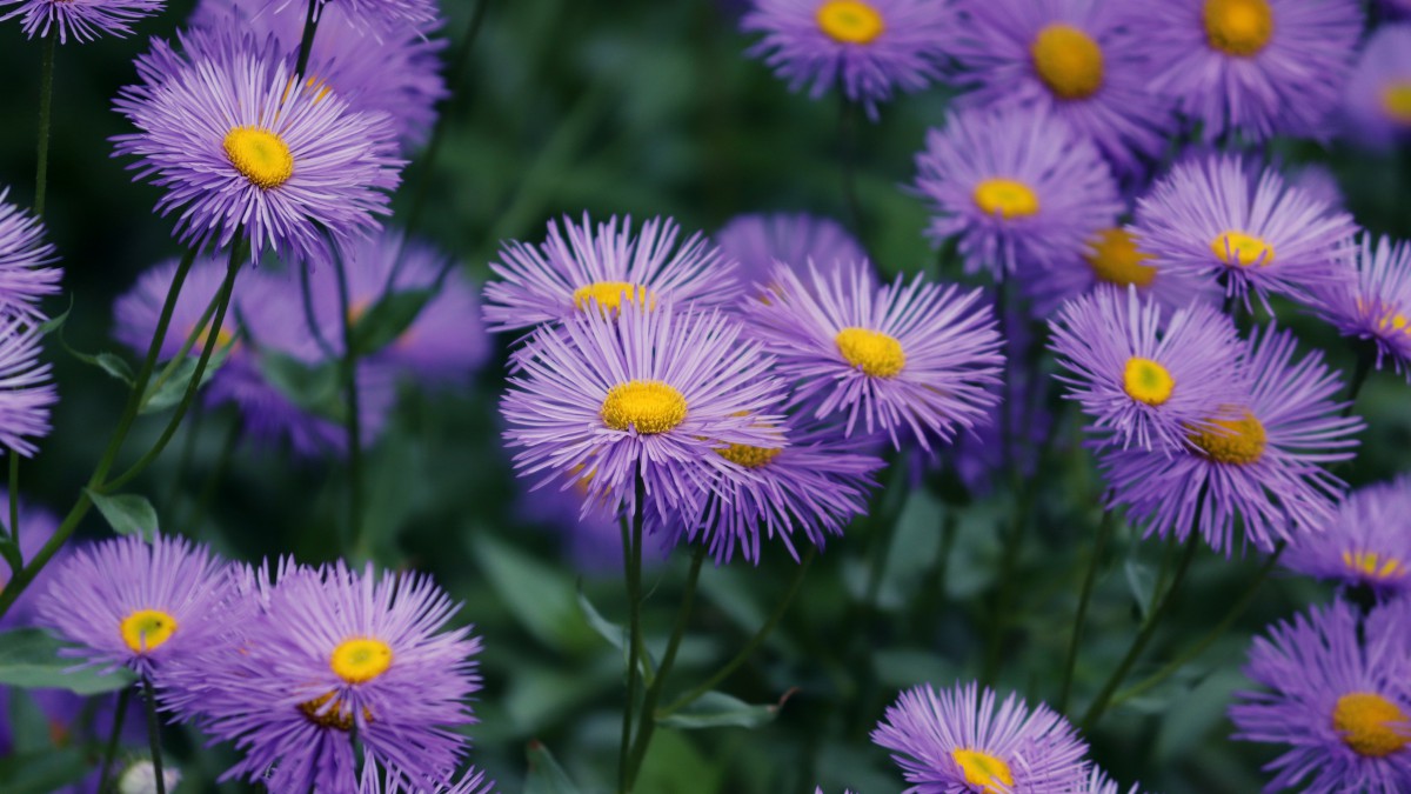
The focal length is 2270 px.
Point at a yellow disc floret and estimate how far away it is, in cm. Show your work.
Location: (643, 407)
Edge pixels: (602, 407), (684, 407)
Apparent size = 684 - 602 = 82 px
Actual size ≈ 1.4 cm
Depth = focal length * actual size / apparent size = 2270 * 1.4 / 82 = 38.8 cm
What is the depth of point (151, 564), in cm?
40.3
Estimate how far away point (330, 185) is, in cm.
38.1
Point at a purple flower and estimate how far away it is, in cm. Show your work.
Location: (254, 148)
Edge pixels: (127, 86), (387, 211)
Apparent size = sqrt((387 - 127)^2 + (211 - 86)^2) = 288 px
Actual size ≈ 4.9 cm
Depth = focal length * actual size / apparent size = 2270 * 4.9 / 288 = 38.6 cm
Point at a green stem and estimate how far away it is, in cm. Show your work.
Location: (663, 668)
Edge pixels: (629, 789), (703, 545)
Apparent size = sqrt((703 - 629)^2 + (789 - 545)^2) = 255 px
Actual size ≈ 4.6 cm
Depth = focal length * actual size / apparent size = 2270 * 4.6 / 255 = 40.9 cm
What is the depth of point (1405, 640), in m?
0.428
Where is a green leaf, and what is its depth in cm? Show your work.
Location: (722, 712)
Edge pixels: (656, 721), (782, 707)
Apparent size = sqrt((782 - 656)^2 + (721 - 707)^2) = 127 px
Actual size ≈ 2.3 cm
Depth = focal length * actual size / apparent size = 2270 * 2.3 / 127 = 41.1 cm
